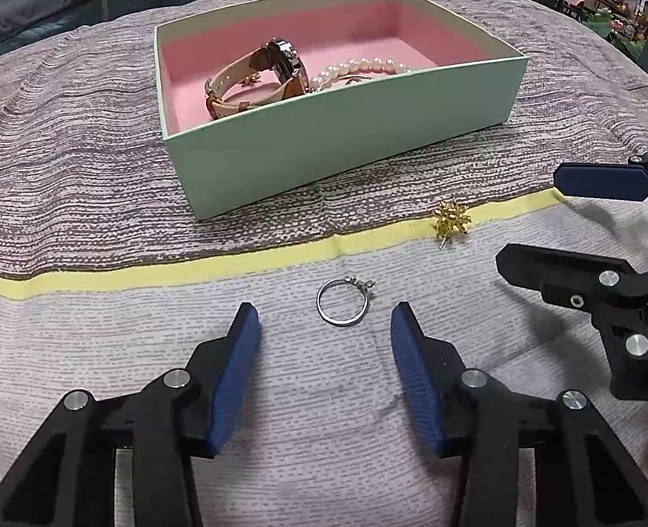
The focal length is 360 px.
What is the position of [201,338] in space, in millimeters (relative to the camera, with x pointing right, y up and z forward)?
(-44, -28, 121)

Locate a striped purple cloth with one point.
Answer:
(36,147)

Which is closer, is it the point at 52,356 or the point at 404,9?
the point at 52,356

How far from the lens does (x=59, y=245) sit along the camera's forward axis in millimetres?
134

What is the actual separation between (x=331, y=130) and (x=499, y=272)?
0.090 metres

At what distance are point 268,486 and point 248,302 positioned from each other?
6.2 cm

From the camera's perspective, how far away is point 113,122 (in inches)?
7.41

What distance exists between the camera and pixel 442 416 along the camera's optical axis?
0.072 m

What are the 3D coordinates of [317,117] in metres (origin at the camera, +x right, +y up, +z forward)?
(-0.002, 0.058, 0.134)

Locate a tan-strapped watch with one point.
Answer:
[266, 75]

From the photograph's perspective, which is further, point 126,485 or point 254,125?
point 254,125

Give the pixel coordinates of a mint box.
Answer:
[324,147]

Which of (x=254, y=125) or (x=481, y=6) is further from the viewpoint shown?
(x=481, y=6)

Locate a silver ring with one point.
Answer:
(343, 300)

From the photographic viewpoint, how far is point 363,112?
14.1 cm

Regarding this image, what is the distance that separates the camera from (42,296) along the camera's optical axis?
0.120m

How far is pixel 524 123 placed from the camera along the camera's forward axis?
19.5cm

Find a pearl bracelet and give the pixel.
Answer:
[361, 68]

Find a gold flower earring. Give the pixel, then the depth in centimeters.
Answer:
[450, 218], 14.5 centimeters

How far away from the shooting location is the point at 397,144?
6.59 inches

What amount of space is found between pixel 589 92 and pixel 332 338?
316mm

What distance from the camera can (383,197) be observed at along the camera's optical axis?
15.9 centimetres

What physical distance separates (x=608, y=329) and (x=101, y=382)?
164mm
